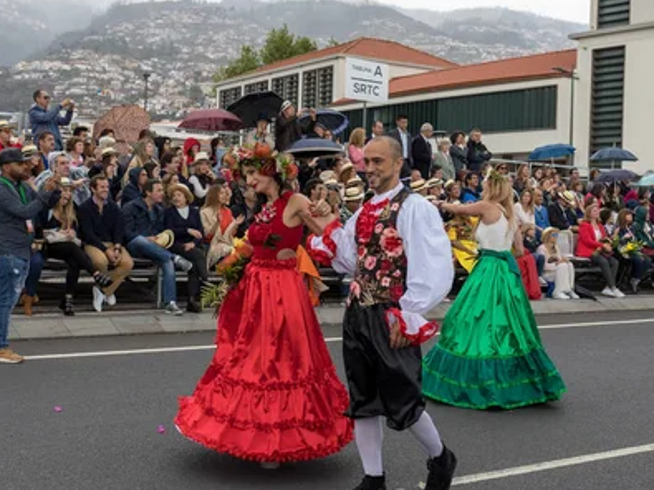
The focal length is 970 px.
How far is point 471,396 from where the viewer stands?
821 centimetres

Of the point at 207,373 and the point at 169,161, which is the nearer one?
the point at 207,373

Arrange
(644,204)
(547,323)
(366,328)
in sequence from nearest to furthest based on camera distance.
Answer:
(366,328) < (547,323) < (644,204)

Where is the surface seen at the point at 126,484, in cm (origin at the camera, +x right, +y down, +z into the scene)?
(-120, 144, 591)

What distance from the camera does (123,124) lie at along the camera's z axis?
20.5 metres

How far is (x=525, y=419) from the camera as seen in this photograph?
784 cm

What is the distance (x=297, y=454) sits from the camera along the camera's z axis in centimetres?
601

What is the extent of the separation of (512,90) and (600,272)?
29.2 m

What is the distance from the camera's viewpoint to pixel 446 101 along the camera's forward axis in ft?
163

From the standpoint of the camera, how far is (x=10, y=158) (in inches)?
381

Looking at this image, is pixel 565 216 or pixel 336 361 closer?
pixel 336 361

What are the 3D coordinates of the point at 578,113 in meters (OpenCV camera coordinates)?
(11.71, -6.13, 44.34)

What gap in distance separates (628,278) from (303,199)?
14086 millimetres

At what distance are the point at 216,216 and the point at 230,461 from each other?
8151 millimetres

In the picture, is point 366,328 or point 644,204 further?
point 644,204

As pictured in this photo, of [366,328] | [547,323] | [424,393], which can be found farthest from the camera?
[547,323]

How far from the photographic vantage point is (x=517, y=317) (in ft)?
27.8

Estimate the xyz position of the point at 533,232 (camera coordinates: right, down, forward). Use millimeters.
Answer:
(3552, -213, 16415)

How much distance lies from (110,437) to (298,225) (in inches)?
81.6

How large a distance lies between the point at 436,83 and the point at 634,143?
1177 cm

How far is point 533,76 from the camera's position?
45.9m

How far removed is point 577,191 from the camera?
72.0ft

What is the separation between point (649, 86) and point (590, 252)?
27.0m
